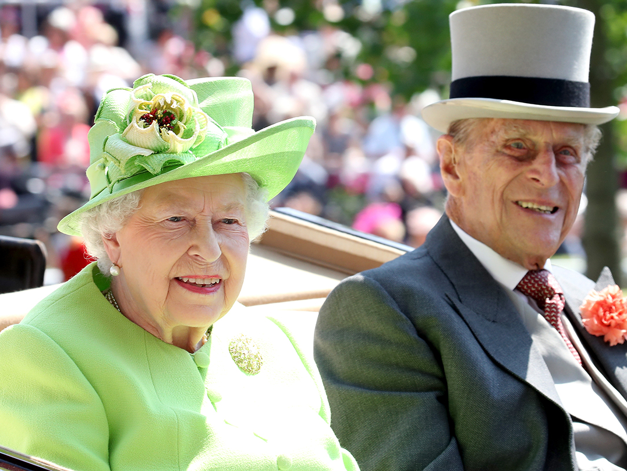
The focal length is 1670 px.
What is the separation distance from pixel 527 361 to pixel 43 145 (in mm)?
9900

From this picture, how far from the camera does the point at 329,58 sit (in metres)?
12.9

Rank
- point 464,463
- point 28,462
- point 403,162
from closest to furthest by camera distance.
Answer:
point 28,462
point 464,463
point 403,162

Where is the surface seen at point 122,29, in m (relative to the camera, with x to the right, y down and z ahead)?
(-2.00, -2.15, 17.53)

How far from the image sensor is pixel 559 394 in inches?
184

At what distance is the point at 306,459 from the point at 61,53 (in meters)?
12.2

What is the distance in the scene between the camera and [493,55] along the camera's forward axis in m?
5.13

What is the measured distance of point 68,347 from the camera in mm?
3311

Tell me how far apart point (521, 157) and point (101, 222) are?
1.78 metres

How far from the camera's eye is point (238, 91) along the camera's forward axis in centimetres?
396

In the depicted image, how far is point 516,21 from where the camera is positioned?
5094 mm

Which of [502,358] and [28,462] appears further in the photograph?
[502,358]

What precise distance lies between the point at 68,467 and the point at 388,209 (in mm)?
11313

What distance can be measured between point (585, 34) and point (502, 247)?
75 centimetres

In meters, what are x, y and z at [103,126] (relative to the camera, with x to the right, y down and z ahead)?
(-0.45, -0.24, 3.62)

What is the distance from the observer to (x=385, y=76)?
12.2 m

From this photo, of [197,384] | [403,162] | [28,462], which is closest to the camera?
[28,462]

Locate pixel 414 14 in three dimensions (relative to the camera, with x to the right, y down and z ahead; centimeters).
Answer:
(67, -145, 1103)

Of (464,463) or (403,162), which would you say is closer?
(464,463)

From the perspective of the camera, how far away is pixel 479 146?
509cm

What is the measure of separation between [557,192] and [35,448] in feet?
7.84

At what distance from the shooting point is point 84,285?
3.65 meters

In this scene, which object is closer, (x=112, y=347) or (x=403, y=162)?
(x=112, y=347)
